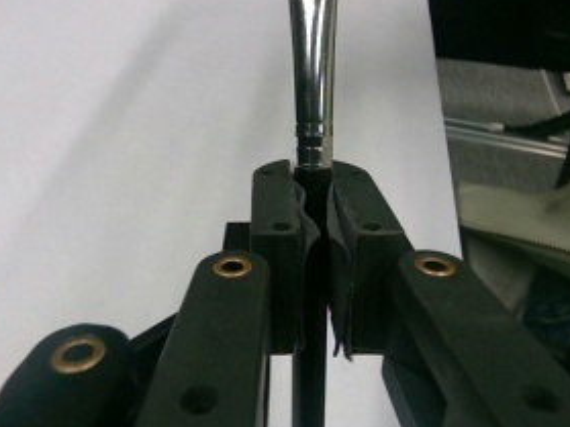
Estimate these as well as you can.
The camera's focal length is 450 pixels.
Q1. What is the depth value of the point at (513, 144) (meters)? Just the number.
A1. 1.106

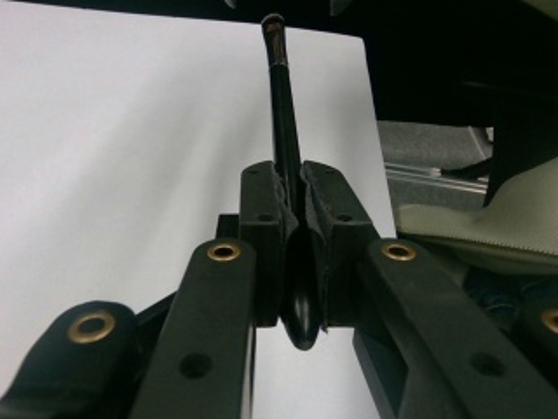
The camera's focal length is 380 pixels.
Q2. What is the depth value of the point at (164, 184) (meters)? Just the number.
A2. 0.258

